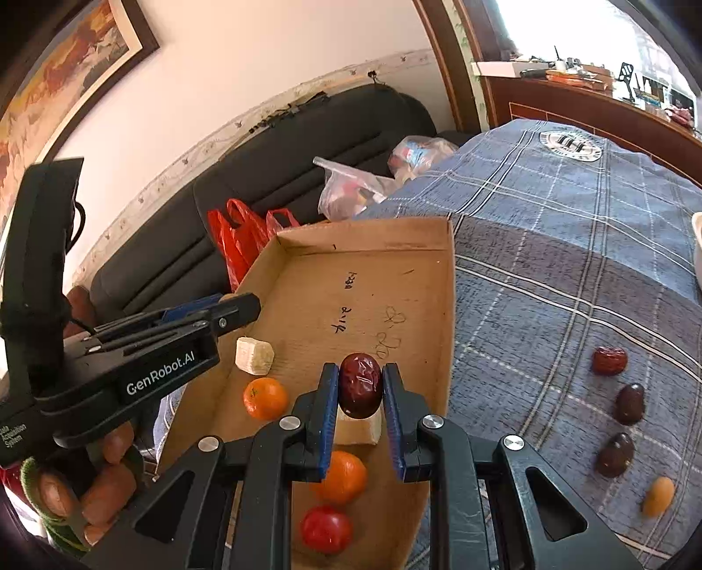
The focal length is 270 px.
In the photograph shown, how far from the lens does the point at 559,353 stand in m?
0.156

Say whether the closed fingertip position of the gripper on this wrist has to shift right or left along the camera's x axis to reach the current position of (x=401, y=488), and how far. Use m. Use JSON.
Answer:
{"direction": "right", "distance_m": 0.026}

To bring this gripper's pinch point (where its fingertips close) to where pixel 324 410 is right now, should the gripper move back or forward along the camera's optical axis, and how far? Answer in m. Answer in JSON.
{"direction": "back", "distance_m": 0.042}

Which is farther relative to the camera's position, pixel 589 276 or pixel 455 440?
pixel 589 276

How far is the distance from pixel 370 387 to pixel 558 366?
145mm

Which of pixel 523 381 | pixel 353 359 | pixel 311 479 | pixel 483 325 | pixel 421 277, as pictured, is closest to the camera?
pixel 311 479

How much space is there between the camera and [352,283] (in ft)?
0.872

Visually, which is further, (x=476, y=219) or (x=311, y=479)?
(x=476, y=219)

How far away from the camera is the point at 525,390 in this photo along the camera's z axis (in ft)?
0.501

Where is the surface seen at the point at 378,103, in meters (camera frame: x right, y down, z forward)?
(0.084, -0.815, 0.889)

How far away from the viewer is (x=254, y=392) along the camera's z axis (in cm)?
18.1

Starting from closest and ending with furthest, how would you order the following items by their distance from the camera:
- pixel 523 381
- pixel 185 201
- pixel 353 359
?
pixel 353 359 → pixel 523 381 → pixel 185 201

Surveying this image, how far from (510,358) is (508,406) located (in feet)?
0.122

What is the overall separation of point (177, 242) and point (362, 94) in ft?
3.195

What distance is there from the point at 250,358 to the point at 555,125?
65.9 cm

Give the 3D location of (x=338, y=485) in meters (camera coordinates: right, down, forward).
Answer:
(-0.011, 0.105, 0.129)

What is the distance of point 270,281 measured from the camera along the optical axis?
300mm

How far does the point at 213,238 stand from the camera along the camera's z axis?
2.924ft

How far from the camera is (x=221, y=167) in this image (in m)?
0.877

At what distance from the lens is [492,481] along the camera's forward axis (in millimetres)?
62

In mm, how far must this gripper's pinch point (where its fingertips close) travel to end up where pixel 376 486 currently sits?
83

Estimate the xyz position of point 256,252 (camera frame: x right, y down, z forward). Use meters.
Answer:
(-0.369, -0.178, 0.920)

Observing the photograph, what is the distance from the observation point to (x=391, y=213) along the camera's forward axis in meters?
0.324

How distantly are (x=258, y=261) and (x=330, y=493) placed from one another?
243mm

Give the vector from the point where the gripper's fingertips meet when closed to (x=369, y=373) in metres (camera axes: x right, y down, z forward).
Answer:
(0.004, -0.006, -0.016)

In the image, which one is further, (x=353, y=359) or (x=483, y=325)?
(x=483, y=325)

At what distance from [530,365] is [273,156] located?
105.1cm
